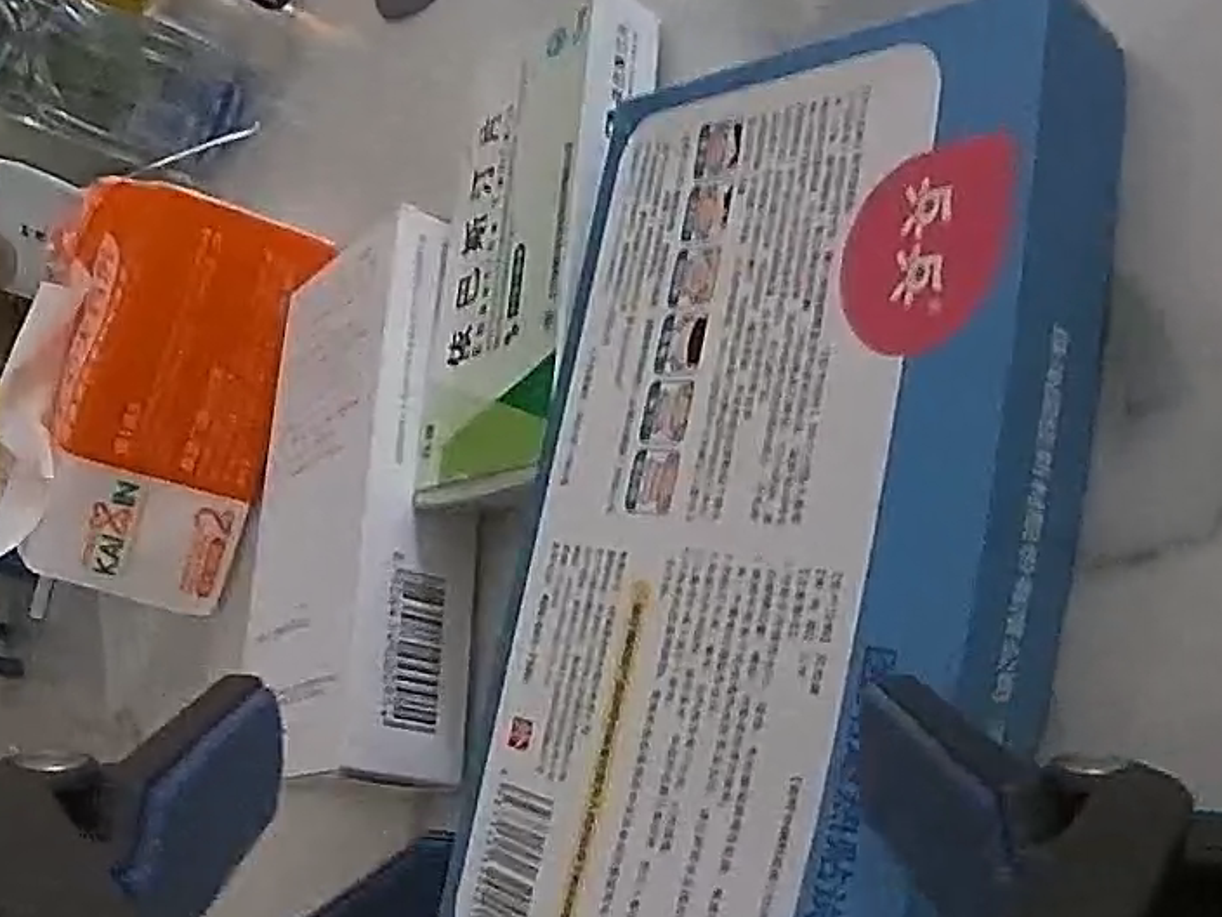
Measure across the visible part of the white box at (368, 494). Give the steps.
Physical size ≈ 13.0 cm
Edges: (350, 773), (387, 222)
Size in pixels = √((387 − 350)² + (773 − 222)²) = 552 px
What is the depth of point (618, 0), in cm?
28.5
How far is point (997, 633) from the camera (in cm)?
15.8
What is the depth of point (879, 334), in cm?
17.4
